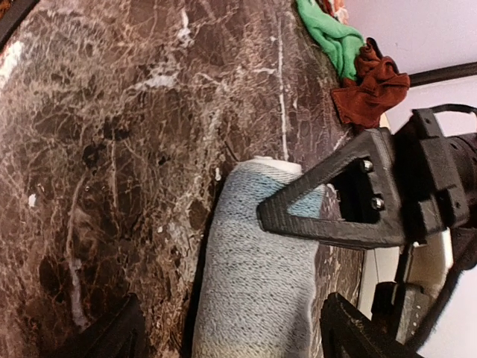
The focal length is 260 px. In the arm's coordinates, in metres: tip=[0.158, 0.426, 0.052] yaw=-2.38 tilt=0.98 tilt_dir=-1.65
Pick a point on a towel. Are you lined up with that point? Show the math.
Towel: pixel (257, 292)
Going straight down, the gripper lands at: (169, 286)
Gap right in the image ≈ 0.020 m
Gap up in the image ≈ 0.002 m
Image right, in the arm's axes = (cos(yaw), sin(yaw)) = (cos(-2.38), sin(-2.38)) = (-0.724, -0.690)
Image up, in the arm's axes = (-sin(yaw), cos(yaw)) = (0.690, -0.724)
Move = gap right × image right + gap up × image up = 0.020 × (-0.724, -0.690) + 0.002 × (0.690, -0.724) = (-0.013, -0.015) m
Target = tip + move = (0.158, 0.426) + (-0.013, -0.015) = (0.145, 0.411) m
Distance to move = √((-0.013)² + (-0.015)²) = 0.01985 m
Lined up (within 0.02 m)? 0.01985 < 0.02, so yes
